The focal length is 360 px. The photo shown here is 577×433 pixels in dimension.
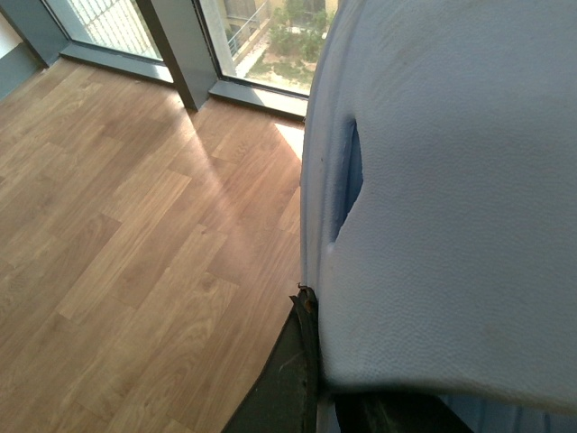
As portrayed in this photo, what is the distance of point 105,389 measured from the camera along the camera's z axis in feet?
2.546

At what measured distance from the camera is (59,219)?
1047mm

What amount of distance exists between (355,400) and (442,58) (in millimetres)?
66

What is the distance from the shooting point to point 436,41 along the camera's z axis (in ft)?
0.232

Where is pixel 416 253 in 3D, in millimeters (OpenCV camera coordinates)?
(23, 6, 64)

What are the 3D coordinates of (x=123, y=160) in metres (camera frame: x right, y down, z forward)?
(-0.522, -0.193, 1.140)

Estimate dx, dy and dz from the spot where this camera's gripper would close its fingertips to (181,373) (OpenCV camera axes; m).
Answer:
(-0.237, 0.307, 0.667)

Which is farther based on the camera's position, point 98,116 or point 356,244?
point 98,116

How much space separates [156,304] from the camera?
86.3 cm

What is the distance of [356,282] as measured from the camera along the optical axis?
0.231ft

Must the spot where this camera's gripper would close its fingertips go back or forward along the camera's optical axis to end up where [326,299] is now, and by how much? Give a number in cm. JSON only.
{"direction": "back", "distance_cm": 2.3}

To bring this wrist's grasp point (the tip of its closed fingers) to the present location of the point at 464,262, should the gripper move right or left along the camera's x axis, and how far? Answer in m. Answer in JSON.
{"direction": "right", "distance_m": 0.021}

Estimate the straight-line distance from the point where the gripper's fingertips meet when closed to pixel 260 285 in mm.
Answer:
764

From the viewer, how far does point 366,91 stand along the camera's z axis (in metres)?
0.079

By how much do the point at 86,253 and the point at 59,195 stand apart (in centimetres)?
25.6

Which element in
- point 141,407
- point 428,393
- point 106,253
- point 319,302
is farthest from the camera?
point 106,253

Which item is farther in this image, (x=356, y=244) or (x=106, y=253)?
(x=106, y=253)

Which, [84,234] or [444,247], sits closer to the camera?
[444,247]

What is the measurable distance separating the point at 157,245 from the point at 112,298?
0.168 m

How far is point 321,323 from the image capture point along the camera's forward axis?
0.080 meters

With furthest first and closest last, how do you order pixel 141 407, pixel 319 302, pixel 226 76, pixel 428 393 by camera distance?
pixel 226 76
pixel 141 407
pixel 319 302
pixel 428 393

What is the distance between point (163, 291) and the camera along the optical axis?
878mm

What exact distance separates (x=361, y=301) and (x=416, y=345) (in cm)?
1.2

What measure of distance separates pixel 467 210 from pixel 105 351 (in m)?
0.933

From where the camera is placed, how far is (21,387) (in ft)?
2.645

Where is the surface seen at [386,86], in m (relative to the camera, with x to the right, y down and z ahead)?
(0.020, -0.028, 0.075)

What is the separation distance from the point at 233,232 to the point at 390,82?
2.904 feet
